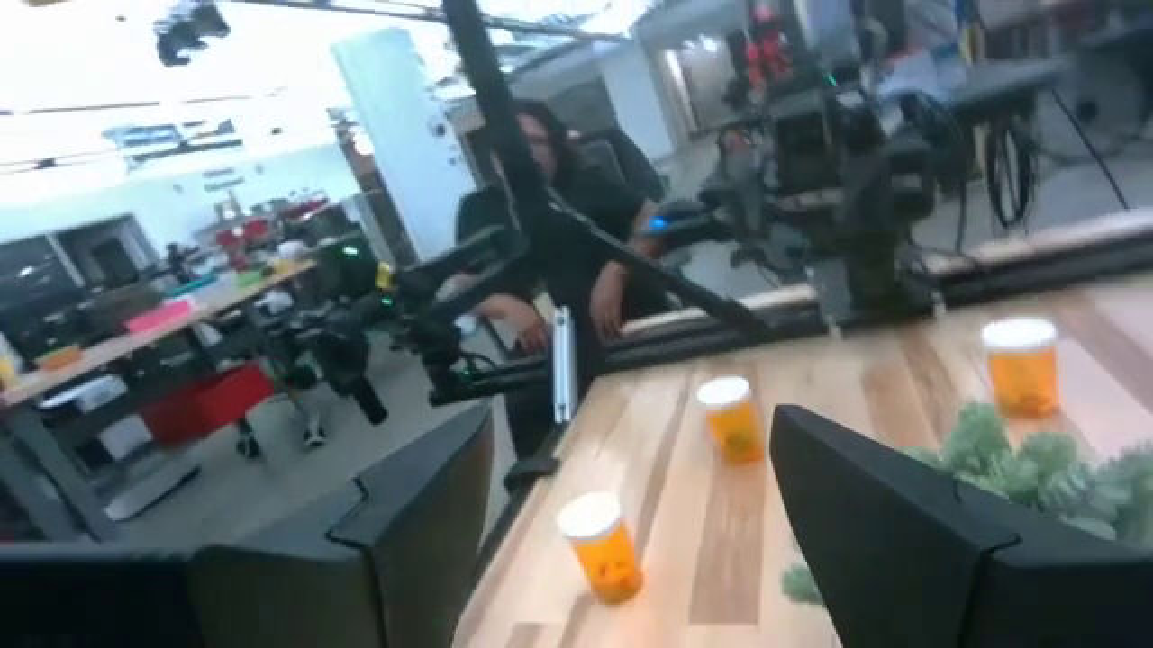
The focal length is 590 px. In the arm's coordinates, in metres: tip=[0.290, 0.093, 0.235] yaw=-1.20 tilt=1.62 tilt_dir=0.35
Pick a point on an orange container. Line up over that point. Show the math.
Orange container: at (590, 521)
Spot straight below the gripper: below the picture
Offset right in the picture ≈ -0.062 m
Offset up in the picture ≈ 0.251 m
Picture right, in the arm's axes = (cos(yaw), sin(yaw)) = (cos(-1.20), sin(-1.20)) = (0.362, -0.932)
Picture up, in the arm's axes = (-sin(yaw), cos(yaw)) = (0.932, 0.362)
Move = offset right * picture right + offset up * picture up = -0.062 * (0.362, -0.932) + 0.251 * (0.932, 0.362) = (0.211, 0.149) m
Target = tip + move = (0.290, 0.093) + (0.211, 0.149) = (0.501, 0.242) m
Distance to move = sqrt(0.211^2 + 0.149^2) = 0.258 m
Lined up before the move (within 0.02 m)? 0.258 >= 0.02, so no
